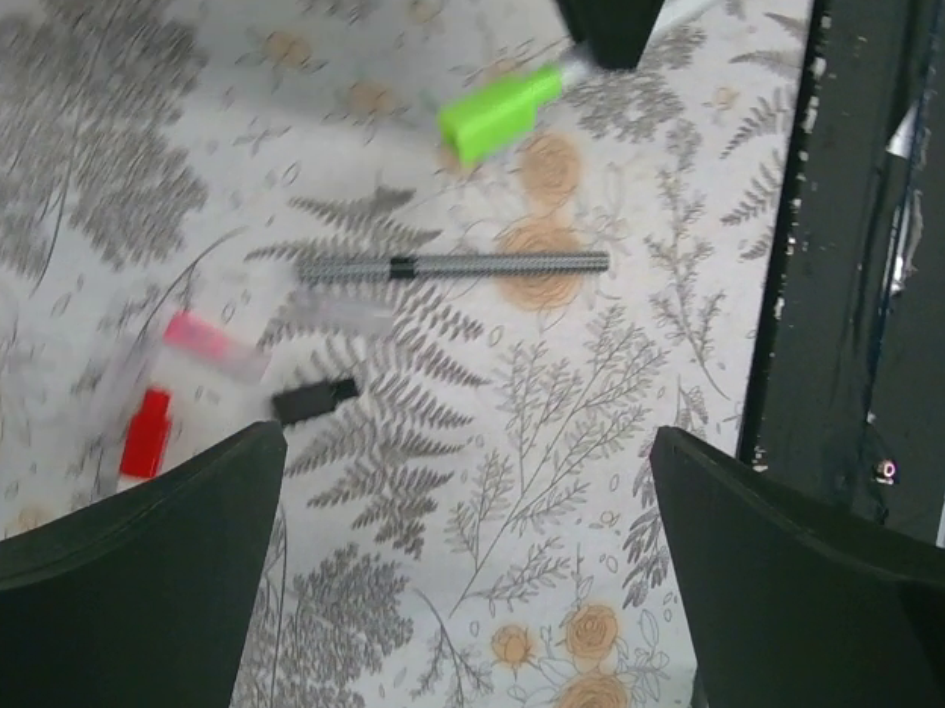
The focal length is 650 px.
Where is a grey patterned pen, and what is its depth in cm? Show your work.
Position in the image: (449, 265)
Endpoints: (296, 271), (609, 261)
Apparent size = √((609 − 296)² + (271 − 261)²) = 313 px
Real size ≈ 13.1 cm
Distance = focal length × real size / apparent size = 650 × 13.1 / 313 = 27.2 cm
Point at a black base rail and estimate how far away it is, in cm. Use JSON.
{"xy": [835, 289], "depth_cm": 31.9}
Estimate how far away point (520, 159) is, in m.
0.276
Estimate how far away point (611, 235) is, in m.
0.289
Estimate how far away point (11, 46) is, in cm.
22.9
